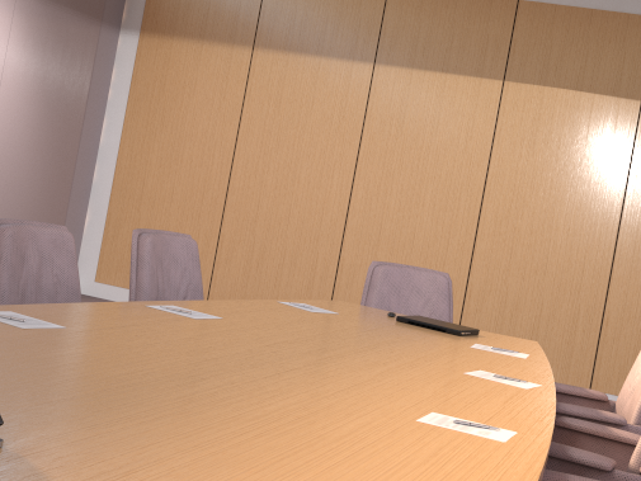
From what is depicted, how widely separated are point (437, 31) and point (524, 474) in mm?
6939

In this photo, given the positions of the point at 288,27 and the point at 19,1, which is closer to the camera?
the point at 19,1

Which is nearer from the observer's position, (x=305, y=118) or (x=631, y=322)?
(x=631, y=322)

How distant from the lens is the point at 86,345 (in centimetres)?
310

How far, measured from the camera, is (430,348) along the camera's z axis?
4.35 m

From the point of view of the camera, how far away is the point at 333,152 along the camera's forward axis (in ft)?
30.5

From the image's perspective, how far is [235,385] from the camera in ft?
9.53

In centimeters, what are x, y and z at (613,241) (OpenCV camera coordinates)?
(225, 1, 854)

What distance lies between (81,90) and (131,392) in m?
7.31

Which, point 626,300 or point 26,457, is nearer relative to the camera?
point 26,457

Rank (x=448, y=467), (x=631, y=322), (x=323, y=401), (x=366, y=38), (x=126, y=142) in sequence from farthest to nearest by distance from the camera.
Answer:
1. (x=126, y=142)
2. (x=366, y=38)
3. (x=631, y=322)
4. (x=323, y=401)
5. (x=448, y=467)

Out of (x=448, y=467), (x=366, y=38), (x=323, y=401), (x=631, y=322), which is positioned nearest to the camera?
(x=448, y=467)

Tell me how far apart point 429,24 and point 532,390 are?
227 inches

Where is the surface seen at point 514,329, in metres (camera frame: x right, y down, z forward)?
(1.52, 0.70, 8.78)

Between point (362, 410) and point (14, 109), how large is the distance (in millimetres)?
6522

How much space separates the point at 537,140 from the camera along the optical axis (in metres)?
8.74

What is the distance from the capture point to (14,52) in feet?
28.2

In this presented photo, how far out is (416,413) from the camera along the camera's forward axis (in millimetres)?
2951

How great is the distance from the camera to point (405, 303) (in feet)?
20.0

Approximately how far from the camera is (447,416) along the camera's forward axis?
2962 mm

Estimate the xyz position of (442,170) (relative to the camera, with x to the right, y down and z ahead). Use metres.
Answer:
(0.98, -0.56, 8.98)

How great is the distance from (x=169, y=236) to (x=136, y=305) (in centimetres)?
126

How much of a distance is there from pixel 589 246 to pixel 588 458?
17.6 ft
